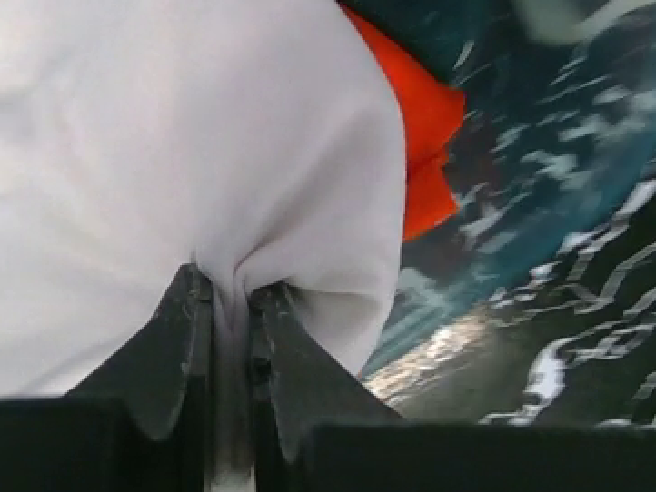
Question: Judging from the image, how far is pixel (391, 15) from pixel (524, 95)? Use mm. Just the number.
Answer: 64

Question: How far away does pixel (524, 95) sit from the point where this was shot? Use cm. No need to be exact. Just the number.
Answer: 29

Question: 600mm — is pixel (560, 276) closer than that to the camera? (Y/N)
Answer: Y.

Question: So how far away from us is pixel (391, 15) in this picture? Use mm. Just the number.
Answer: 272

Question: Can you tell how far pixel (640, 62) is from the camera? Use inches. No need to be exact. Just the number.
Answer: 12

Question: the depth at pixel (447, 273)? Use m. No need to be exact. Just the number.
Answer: 0.32

